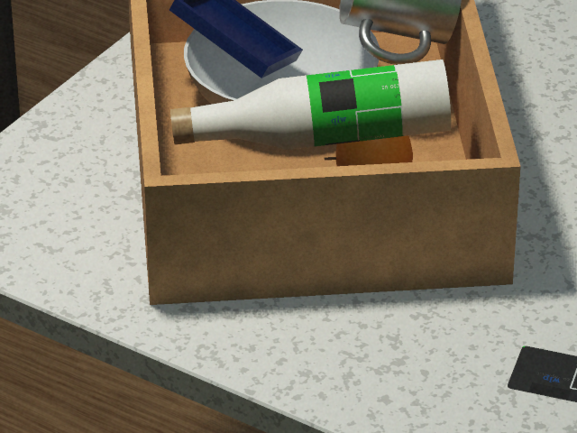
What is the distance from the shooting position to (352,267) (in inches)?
81.33

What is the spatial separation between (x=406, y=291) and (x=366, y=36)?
0.803 ft

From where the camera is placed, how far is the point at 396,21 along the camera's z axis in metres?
2.203

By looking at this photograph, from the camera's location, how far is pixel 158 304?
6.794 feet

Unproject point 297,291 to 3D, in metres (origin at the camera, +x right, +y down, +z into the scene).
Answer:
(0.008, 0.062, 2.076)

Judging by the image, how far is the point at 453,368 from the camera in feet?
6.582

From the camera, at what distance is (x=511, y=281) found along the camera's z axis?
2.090 meters

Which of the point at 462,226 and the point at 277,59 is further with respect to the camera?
the point at 277,59

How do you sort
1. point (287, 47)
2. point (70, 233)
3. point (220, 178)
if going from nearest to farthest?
point (220, 178)
point (70, 233)
point (287, 47)

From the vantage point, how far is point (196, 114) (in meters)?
2.108

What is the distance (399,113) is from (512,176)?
12.4 centimetres

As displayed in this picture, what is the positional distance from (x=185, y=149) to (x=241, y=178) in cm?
24.1

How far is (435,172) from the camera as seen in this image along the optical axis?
2.016m

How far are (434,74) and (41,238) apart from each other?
360 mm

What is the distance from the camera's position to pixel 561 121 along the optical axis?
228.0 centimetres

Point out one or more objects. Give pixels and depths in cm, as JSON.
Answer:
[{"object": "mug", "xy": [401, 22], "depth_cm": 220.3}]

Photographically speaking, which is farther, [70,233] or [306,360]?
[70,233]

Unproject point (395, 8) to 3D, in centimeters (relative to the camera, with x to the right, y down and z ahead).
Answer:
(9.3, -18.0, 219.5)
